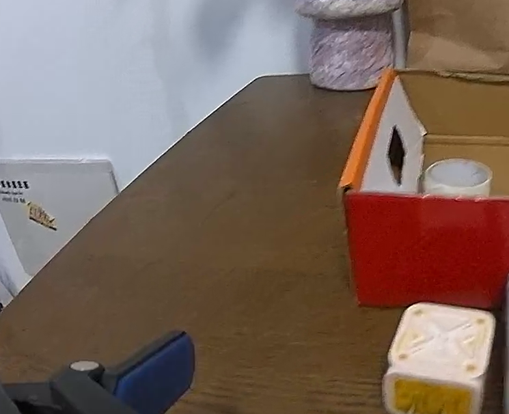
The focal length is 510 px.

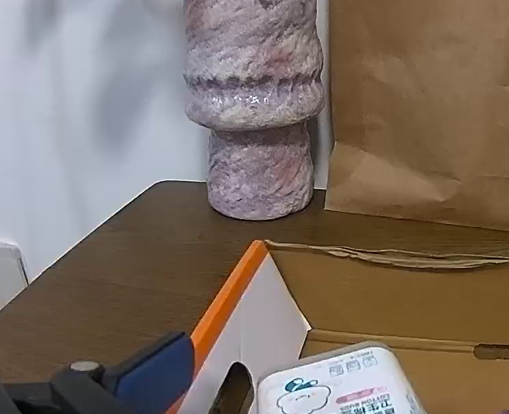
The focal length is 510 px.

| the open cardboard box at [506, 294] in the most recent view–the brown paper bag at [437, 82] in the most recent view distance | 228 millimetres |
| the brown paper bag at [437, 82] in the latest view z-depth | 428 millimetres |
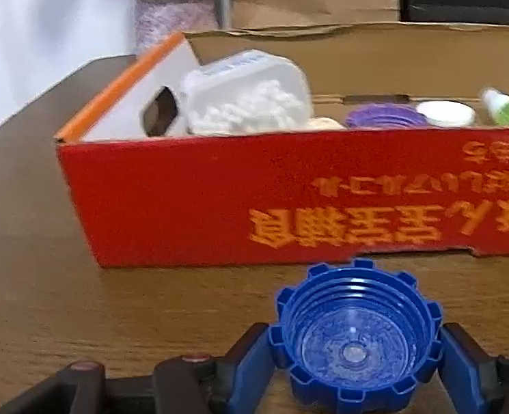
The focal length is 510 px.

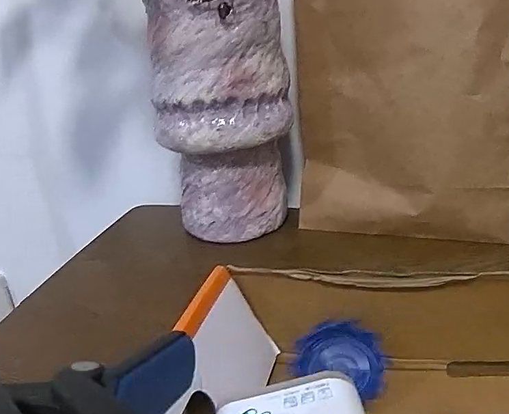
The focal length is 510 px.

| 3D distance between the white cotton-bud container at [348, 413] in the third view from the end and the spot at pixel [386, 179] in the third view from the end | 335 millimetres |
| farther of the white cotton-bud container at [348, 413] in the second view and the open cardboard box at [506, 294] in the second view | the open cardboard box |
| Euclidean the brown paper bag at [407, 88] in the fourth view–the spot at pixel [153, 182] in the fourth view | 345 millimetres |
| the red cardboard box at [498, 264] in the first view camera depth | 226 millimetres |
